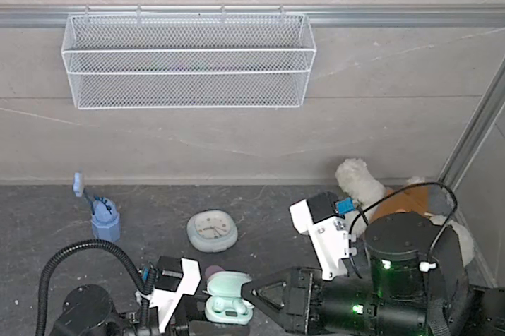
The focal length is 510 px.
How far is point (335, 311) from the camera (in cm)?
49.8
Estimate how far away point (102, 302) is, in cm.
57.8
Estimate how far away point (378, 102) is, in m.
1.078
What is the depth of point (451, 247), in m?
0.407
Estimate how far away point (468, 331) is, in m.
0.422
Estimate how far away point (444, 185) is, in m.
1.264
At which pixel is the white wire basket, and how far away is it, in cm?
(111, 72), 95.5 cm
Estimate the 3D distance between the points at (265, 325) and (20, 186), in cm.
65.8
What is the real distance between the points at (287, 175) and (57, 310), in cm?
62.5
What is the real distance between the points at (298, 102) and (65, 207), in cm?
56.8
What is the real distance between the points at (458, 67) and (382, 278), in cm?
79.3
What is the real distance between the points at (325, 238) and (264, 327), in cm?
48.4
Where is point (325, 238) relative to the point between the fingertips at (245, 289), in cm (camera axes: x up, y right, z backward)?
6.0, 7.7, 5.4
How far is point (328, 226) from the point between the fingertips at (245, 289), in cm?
12.2
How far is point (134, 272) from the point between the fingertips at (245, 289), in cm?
13.0
